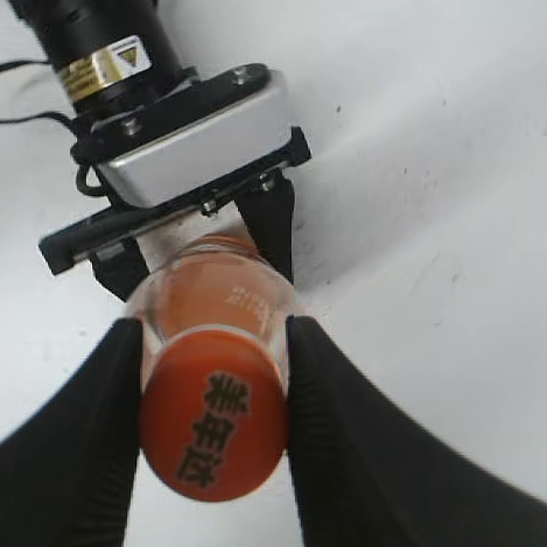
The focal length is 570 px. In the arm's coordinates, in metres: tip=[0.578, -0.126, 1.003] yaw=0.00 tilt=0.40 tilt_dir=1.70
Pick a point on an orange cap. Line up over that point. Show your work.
Orange cap: pixel (214, 413)
Going straight down, the gripper lands at: (216, 365)
Error right in the picture ≈ 0.001 m
Error up in the picture ≈ -0.004 m
Picture right, in the arm's axes = (cos(yaw), sin(yaw)) = (cos(0.00), sin(0.00)) = (1.000, 0.000)
Picture up, in the arm's axes = (-sin(yaw), cos(yaw)) = (0.000, 1.000)
Move = error right × picture right + error up × picture up = 0.001 × (1.000, 0.000) + (-0.004) × (0.000, 1.000) = (0.001, -0.004) m
New position = tip + move = (0.578, -0.126) + (0.001, -0.004) = (0.579, -0.130) m
Length of the move = √(0.001² + (-0.004)²) = 0.004 m
Already lined up (within 0.02 m)? 0.004 < 0.02, so yes
